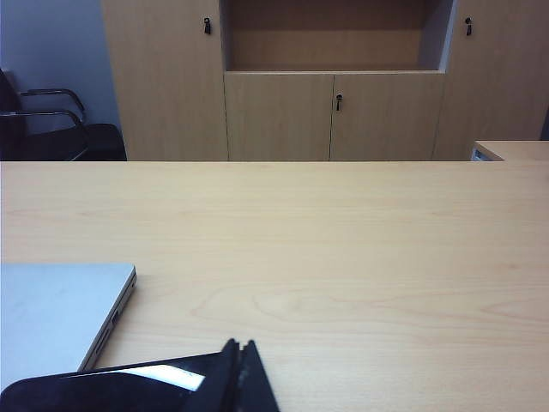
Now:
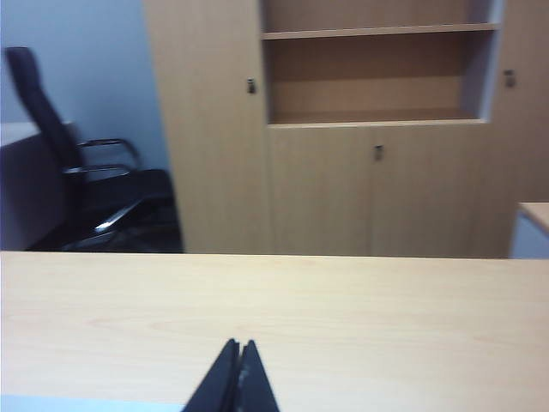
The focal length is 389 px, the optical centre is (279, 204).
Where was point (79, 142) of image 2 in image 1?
[19, 91]
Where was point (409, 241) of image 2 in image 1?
hidden
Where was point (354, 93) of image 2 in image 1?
[315, 45]
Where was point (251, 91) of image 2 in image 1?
[208, 31]
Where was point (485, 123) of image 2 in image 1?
[444, 73]
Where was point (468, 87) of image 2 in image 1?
[427, 39]
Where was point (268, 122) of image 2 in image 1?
[226, 68]
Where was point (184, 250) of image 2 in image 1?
hidden
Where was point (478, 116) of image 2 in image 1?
[436, 67]
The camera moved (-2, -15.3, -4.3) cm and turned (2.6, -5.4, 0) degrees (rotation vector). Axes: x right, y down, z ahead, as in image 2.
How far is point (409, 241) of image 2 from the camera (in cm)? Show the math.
In image 1: hidden, so can't triangulate
Depth by eye ≈ 204.7 cm
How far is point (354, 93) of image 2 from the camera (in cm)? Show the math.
In image 1: (315, 45)
Lens distortion: small
Corrected for the turn = (315, 45) rotated by (-2.6, 5.4, 0) degrees = (351, 63)
Shift in y = 63 − 93 = -30 px
Pixels from centre = 63 − 204 = -141 px
Depth = (focal length × move down − pixels from centre × move ahead) ÷ shift = (389 × (-15.3) − (-141) × (-4.3)) ÷ (-30) = (-5951.7 − 606.3) ÷ (-30) = -6558 ÷ (-30) = 218.6 cm
